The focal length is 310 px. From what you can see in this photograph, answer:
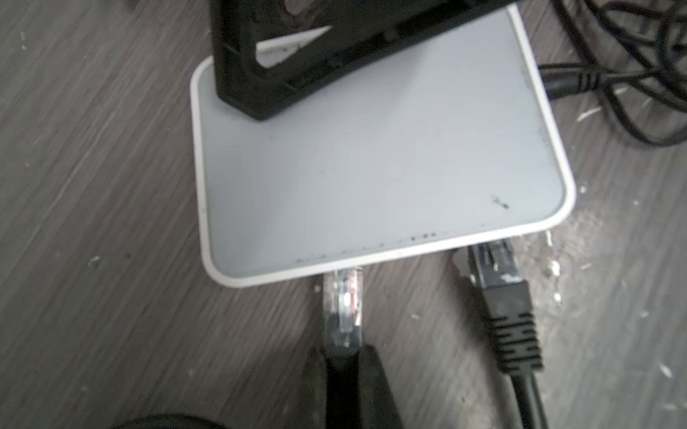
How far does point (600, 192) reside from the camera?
10.3cm

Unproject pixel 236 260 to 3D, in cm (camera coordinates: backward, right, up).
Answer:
(-9.0, -3.1, -1.2)

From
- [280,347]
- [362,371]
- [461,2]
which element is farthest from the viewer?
[280,347]

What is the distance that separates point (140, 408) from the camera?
4.17 inches

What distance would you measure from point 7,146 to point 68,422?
4.07 inches

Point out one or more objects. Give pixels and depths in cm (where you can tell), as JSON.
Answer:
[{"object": "white switch", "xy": [379, 157], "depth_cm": 9.3}, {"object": "clear plug", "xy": [343, 304]}]

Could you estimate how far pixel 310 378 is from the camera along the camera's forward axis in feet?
0.266

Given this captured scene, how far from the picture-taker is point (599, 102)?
0.349ft

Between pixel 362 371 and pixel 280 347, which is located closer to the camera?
pixel 362 371

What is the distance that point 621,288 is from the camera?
99mm

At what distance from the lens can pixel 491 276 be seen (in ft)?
0.315

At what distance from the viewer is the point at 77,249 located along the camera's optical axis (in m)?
0.114

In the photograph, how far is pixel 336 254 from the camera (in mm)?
89

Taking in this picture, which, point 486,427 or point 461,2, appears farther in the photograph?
point 486,427

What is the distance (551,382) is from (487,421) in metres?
0.022

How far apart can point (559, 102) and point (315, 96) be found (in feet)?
0.285

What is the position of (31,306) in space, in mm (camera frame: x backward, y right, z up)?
(-113, -115, -31)

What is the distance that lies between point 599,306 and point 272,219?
0.343 feet
